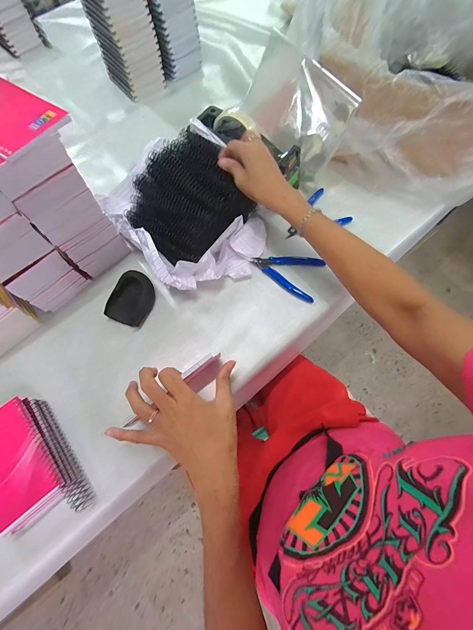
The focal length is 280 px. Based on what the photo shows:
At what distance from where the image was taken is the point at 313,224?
363mm

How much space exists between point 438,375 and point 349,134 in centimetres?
39.4

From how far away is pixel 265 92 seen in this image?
56.8cm

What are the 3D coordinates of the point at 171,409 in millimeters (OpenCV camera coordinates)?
(-73, 107, 315)

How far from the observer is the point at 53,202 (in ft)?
1.14

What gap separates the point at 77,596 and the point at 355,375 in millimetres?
1216

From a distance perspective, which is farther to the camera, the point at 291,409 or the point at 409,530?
the point at 291,409

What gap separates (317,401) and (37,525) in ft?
1.43

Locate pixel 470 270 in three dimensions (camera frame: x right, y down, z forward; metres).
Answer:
(1.082, -0.207, 1.289)

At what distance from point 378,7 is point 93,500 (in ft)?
2.59

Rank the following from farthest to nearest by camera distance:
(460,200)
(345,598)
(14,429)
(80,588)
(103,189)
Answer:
(80,588)
(103,189)
(460,200)
(14,429)
(345,598)

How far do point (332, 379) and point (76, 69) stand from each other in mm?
984

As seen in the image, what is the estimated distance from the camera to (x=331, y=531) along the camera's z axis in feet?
0.93

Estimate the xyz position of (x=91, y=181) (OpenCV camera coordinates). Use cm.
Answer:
(-29.0, -26.8, 56.1)

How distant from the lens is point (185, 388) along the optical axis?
1.080 feet

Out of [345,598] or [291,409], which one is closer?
[345,598]

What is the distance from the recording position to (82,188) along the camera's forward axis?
364 millimetres

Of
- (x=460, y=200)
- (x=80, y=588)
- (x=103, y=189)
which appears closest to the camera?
(x=460, y=200)

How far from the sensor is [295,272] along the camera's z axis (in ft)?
1.54

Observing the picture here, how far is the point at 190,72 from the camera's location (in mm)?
667

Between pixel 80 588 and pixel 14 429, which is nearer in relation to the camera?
pixel 14 429

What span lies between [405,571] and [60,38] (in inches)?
46.84

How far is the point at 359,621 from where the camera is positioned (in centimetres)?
20.7
